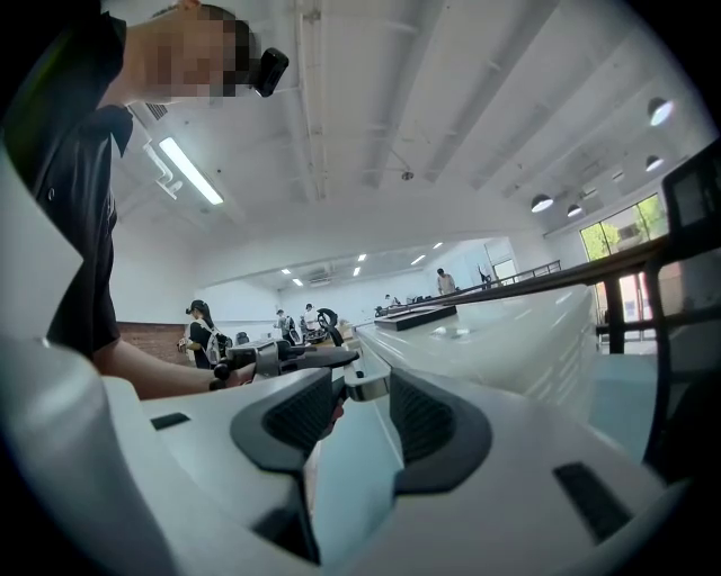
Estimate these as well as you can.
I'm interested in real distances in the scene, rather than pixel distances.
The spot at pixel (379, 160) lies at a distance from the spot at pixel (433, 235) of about 186 centimeters.
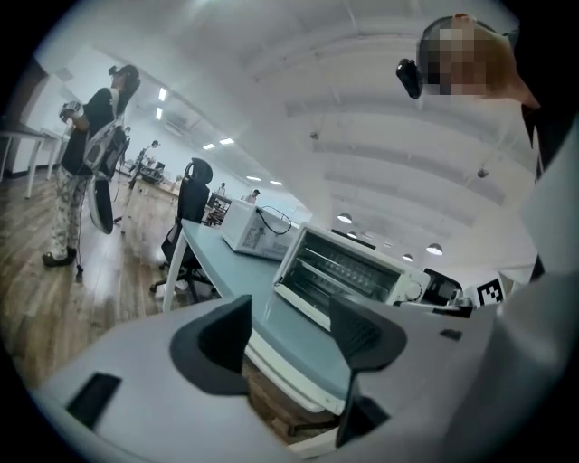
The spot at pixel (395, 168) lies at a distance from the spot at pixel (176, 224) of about 451 centimeters.
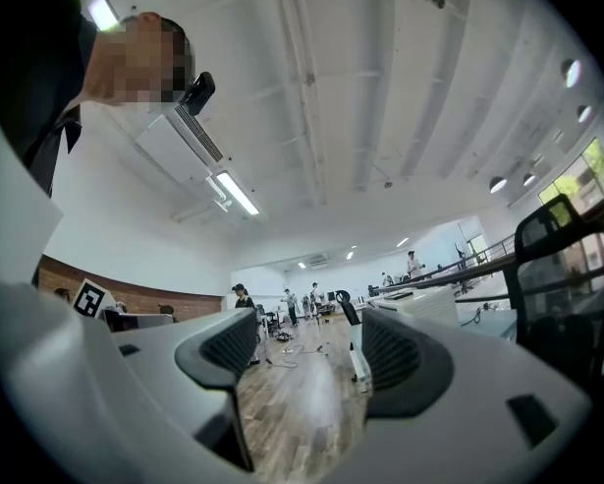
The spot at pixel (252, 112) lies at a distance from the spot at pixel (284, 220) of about 264 centimeters.
